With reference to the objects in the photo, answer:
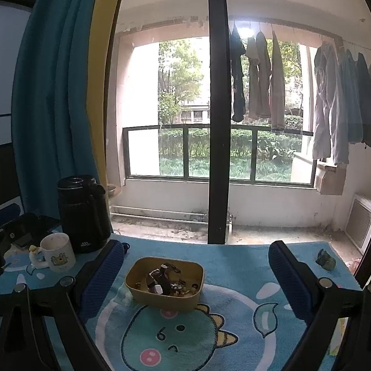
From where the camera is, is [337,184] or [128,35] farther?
[128,35]

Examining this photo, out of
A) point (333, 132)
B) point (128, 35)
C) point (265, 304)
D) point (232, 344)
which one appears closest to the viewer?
point (232, 344)

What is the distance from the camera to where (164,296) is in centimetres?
30.1

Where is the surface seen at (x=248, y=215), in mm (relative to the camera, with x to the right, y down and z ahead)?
(684, 323, 1944)

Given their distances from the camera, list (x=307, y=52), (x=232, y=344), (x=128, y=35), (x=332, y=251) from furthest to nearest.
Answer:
(x=128, y=35), (x=307, y=52), (x=332, y=251), (x=232, y=344)

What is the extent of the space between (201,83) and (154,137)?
0.785m

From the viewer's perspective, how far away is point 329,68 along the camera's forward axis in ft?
2.474

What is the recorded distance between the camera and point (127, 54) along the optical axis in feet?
5.843

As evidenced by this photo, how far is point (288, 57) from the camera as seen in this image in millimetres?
1467

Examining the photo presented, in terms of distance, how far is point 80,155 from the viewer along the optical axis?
1.701 ft

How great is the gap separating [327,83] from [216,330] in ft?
4.511

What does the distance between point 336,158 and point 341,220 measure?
1.342m

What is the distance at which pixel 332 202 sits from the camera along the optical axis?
1.645 metres

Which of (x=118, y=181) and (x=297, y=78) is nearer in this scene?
(x=297, y=78)

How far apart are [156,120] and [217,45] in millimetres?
1595

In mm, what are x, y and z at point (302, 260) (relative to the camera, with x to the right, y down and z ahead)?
(314, 202, 411)

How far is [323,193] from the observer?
1.616 m

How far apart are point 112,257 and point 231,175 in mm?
1951

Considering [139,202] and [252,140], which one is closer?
[252,140]

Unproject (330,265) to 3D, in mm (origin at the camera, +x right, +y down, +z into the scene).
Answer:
(367, 204, 342)

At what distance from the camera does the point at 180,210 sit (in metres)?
2.095

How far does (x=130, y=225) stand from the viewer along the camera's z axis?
2.061 meters

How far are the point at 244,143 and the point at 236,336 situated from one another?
1.820 metres
